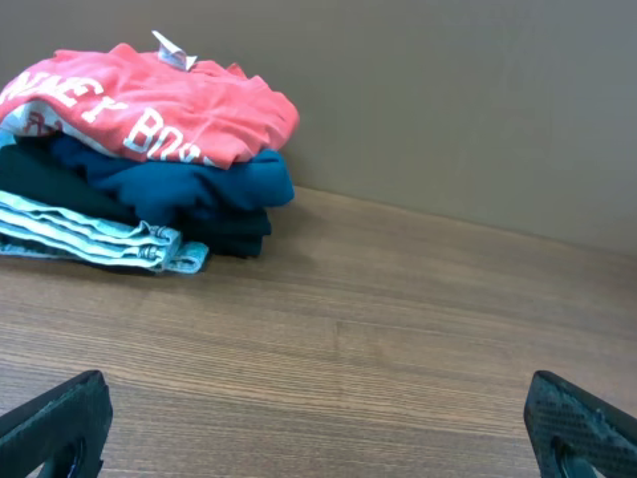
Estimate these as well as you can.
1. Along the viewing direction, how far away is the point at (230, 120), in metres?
Maybe 0.391 m.
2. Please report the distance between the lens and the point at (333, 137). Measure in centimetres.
That's 58.2 cm.
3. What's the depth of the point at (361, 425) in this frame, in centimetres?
The point at (361, 425) sits about 29.8 cm away.
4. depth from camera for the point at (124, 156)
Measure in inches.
13.8 in from the camera.
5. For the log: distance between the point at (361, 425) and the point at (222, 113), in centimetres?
Best guess: 28.8 cm.
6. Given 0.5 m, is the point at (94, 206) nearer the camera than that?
yes
